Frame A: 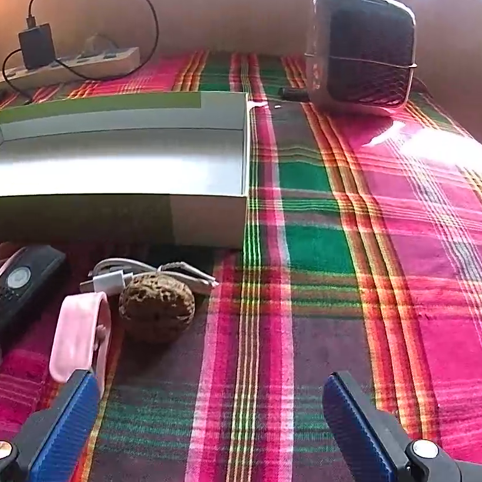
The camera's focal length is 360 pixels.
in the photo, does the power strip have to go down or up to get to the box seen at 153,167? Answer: down
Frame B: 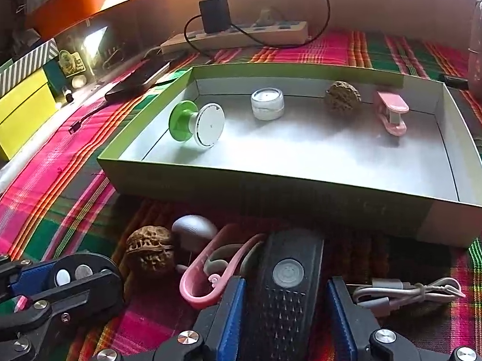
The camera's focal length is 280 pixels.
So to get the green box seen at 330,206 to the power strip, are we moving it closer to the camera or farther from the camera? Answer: farther
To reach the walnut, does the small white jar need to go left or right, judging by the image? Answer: left
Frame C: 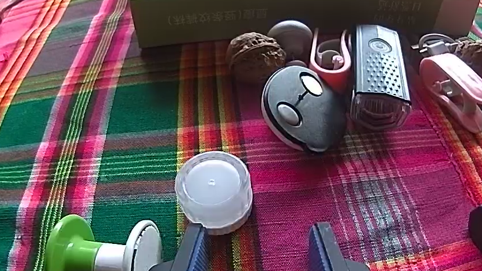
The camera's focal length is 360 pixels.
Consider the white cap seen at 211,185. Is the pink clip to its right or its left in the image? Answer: right
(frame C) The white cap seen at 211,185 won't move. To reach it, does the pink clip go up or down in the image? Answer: down
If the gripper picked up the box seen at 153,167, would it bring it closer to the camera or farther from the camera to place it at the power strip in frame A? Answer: farther
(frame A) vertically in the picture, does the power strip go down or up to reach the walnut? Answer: down
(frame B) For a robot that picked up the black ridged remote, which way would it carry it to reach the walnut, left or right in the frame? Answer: left
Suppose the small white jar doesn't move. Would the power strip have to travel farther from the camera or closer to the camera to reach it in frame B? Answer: closer
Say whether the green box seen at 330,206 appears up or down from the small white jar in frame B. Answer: down
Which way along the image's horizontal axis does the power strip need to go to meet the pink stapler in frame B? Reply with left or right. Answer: right
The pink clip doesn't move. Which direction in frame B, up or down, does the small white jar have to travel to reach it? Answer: down
